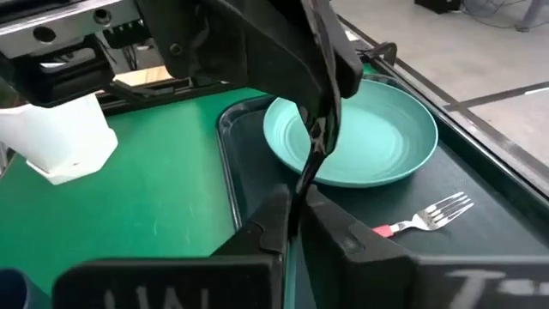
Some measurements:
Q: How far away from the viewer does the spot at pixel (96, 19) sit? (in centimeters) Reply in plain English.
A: Relative to the camera, the spot at pixel (96, 19) sits at a depth of 9.8 cm.
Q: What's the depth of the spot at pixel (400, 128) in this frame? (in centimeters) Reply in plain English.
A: Seen from the camera, the spot at pixel (400, 128) lies at a depth of 43.8 cm.
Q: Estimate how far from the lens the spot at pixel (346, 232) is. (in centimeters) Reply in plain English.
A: In camera coordinates, the spot at pixel (346, 232) has a depth of 6.8 cm.
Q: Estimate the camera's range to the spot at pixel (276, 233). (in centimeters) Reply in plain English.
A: The spot at pixel (276, 233) is at a depth of 6.7 cm.
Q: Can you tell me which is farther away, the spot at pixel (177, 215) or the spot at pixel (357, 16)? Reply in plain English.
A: Of the spot at pixel (177, 215) and the spot at pixel (357, 16), the more distant from the viewpoint is the spot at pixel (357, 16).
